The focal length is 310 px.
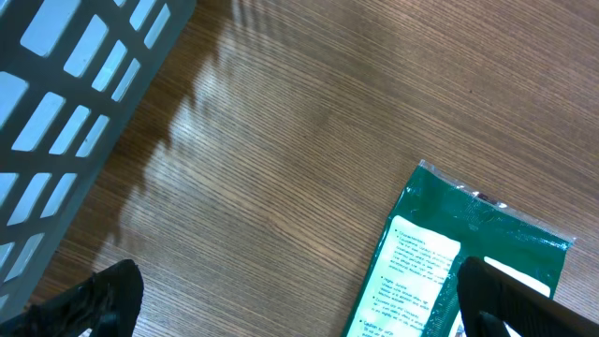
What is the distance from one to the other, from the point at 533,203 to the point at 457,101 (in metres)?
0.104

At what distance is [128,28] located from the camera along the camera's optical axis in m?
0.151

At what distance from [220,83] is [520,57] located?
252 millimetres

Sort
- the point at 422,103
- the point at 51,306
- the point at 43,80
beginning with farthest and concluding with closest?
1. the point at 422,103
2. the point at 43,80
3. the point at 51,306

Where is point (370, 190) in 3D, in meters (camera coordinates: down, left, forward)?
(0.016, -0.054, 0.235)

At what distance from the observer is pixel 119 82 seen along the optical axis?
0.168 meters

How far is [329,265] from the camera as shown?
227 mm

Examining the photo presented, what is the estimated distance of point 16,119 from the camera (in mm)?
113

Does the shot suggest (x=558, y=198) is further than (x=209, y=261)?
Yes

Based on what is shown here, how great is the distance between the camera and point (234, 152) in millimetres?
229

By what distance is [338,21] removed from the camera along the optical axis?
246mm

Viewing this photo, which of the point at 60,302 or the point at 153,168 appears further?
the point at 153,168

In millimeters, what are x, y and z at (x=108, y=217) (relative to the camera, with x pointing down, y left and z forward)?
(35, 139, 217)

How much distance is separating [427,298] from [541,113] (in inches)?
7.16

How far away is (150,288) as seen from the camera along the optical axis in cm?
21.5

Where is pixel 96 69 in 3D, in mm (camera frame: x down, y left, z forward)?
(-47, 97, 143)

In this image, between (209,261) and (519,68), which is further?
(519,68)

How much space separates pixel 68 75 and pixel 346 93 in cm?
17.7

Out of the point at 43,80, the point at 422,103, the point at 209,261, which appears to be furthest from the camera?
the point at 422,103

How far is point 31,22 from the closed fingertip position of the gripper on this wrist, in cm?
12.0

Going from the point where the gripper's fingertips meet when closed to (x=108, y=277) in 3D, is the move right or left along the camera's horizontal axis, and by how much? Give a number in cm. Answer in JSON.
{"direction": "left", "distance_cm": 5.0}

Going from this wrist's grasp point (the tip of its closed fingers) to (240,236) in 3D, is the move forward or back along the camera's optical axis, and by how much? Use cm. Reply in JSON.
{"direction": "forward", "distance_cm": 12.8}

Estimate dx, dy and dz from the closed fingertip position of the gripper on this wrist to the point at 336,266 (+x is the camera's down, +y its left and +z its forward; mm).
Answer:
(39, -28, 132)

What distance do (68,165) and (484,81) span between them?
0.984ft

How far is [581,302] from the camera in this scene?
0.789ft

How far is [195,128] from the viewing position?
22.8 cm

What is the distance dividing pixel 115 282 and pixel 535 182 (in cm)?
29.5
